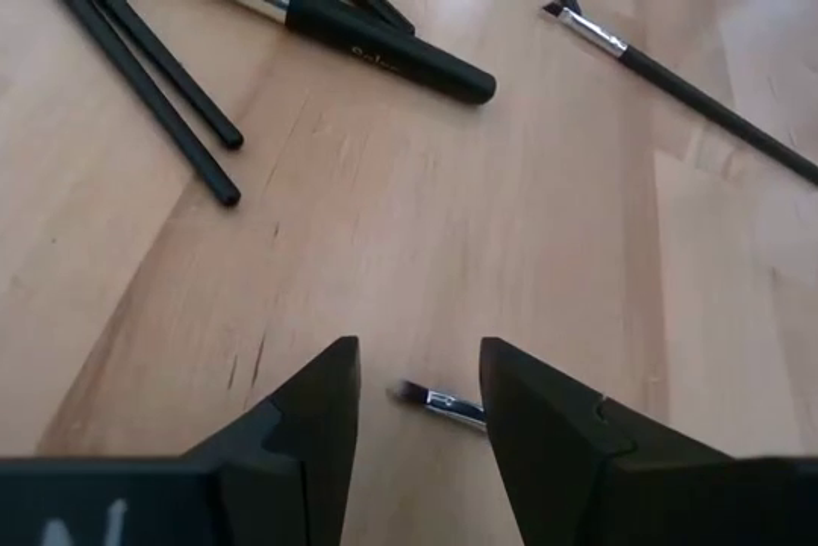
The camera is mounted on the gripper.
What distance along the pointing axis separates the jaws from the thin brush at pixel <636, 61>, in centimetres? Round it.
12 centimetres ahead.
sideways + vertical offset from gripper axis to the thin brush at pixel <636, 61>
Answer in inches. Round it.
Go 4 inches to the right and 3 inches up.
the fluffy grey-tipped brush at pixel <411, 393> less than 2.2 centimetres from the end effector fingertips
Yes.
